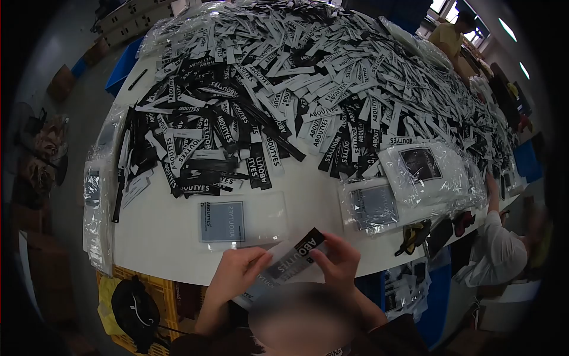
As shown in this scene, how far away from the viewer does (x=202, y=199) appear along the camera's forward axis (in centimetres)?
37.5

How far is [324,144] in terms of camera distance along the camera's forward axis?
434mm

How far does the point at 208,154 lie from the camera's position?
0.39 meters

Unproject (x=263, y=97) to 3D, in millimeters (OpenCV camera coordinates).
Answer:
(-50, -216, 456)

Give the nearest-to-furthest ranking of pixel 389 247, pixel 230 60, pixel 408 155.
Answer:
1. pixel 408 155
2. pixel 389 247
3. pixel 230 60

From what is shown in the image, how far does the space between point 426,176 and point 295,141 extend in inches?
12.69

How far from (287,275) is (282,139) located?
29.9cm

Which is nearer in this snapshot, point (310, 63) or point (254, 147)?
point (254, 147)

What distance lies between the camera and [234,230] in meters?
0.36

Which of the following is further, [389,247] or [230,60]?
[230,60]

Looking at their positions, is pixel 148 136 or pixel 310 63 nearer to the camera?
pixel 148 136

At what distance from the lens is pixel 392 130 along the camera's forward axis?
15.75 inches

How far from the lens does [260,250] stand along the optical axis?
10.74 inches

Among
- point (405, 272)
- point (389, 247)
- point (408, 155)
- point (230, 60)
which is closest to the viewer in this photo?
point (408, 155)

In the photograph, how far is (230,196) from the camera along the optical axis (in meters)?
0.39

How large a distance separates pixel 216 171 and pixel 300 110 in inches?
10.44

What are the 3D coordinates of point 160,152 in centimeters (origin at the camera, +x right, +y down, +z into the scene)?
(-30.0, -6.2, 37.6)

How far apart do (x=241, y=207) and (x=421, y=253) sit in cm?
50.4

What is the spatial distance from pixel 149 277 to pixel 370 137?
738 mm

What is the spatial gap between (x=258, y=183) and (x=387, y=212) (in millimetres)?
289

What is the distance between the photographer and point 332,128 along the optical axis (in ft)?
1.46

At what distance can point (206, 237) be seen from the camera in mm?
351

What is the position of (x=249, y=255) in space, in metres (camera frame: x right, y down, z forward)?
(-0.049, 0.118, 0.256)
